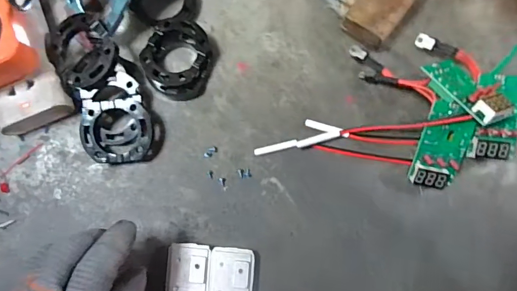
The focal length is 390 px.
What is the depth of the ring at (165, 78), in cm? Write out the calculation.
Edge pixels: (176, 20), (176, 100)
Real size ~ 6.8 cm
Size in the image = 100 - 20 = 80 px
Distance from the camera = focal length * real size / size in the image = 390 * 6.8 / 80 = 33.1 cm
